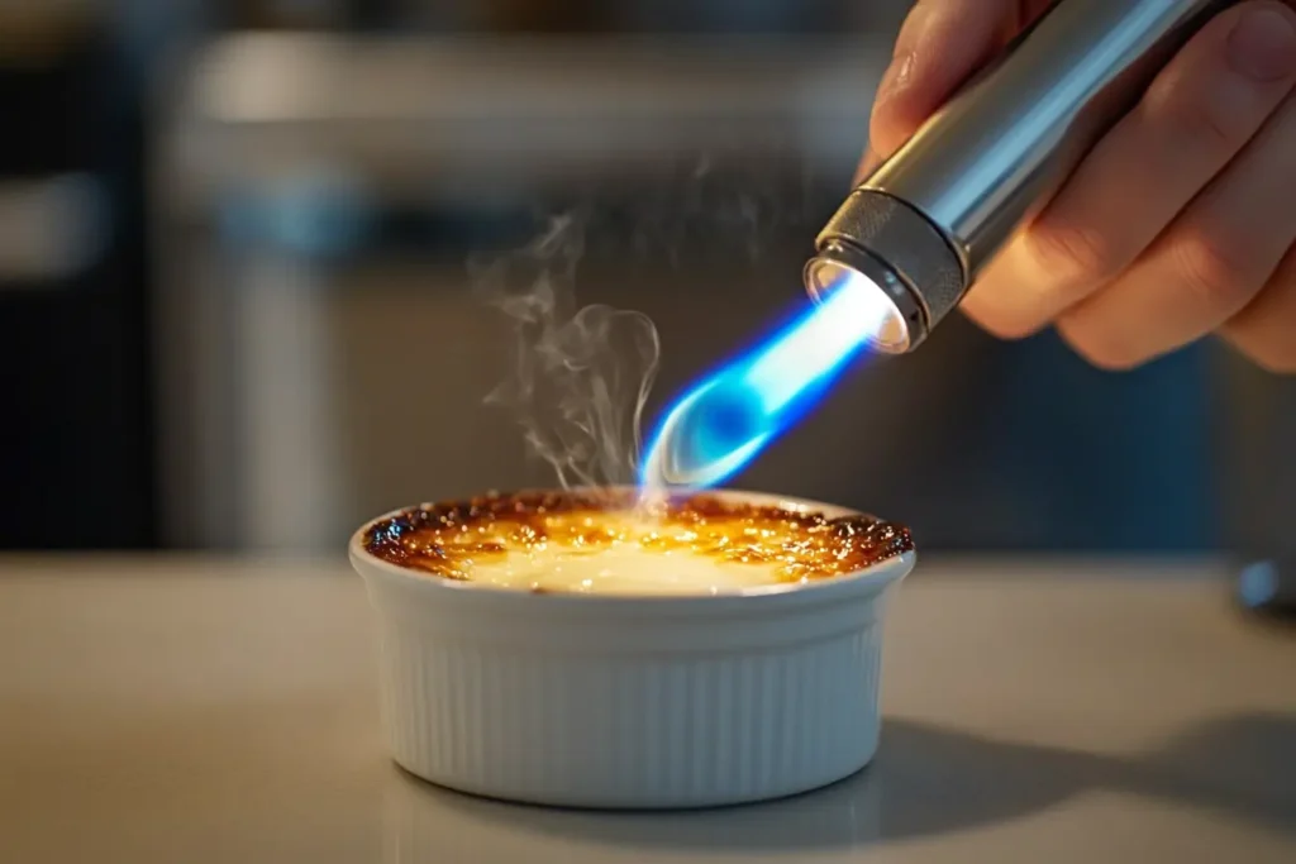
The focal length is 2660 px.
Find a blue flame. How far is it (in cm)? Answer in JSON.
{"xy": [762, 390], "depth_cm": 44.2}
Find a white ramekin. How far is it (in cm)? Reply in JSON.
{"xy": [630, 687], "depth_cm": 42.7}
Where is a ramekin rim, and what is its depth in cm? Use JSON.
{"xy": [654, 601], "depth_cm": 42.3}
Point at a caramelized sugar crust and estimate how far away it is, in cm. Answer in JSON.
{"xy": [633, 525], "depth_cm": 49.1}
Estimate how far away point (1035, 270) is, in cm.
48.1
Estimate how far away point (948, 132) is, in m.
0.436
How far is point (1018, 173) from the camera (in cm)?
44.0
